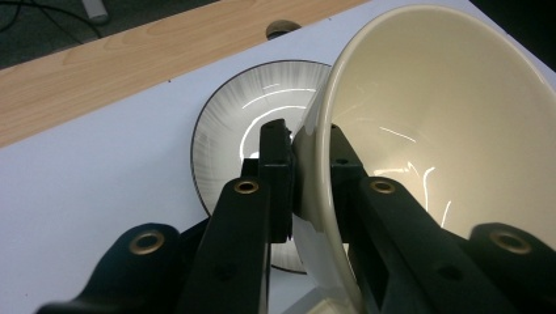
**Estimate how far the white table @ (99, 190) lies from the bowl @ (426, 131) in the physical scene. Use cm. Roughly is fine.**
Approximately 24 centimeters.

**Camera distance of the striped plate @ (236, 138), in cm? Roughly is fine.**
Approximately 24 centimeters.

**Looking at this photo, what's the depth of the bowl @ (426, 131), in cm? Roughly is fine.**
Approximately 16 centimeters.

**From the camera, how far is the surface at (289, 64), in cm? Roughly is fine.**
Approximately 26 centimeters.

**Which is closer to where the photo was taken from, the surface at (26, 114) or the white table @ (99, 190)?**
The white table @ (99, 190).

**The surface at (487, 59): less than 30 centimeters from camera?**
Yes.

